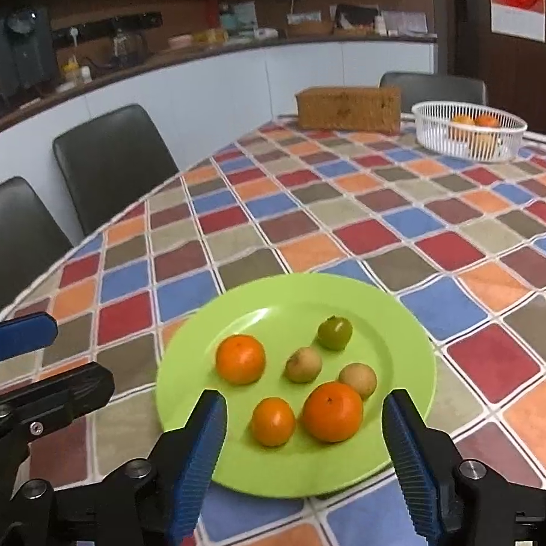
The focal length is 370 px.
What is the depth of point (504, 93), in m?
1.728
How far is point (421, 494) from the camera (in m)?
0.079
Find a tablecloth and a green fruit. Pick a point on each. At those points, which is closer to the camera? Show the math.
Tablecloth: at (510, 269), depth ≈ 37.9 cm
Green fruit: at (335, 333), depth ≈ 29.5 cm
Depths: 29.5 < 37.9
Closer to the camera: green fruit
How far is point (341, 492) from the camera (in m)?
0.218
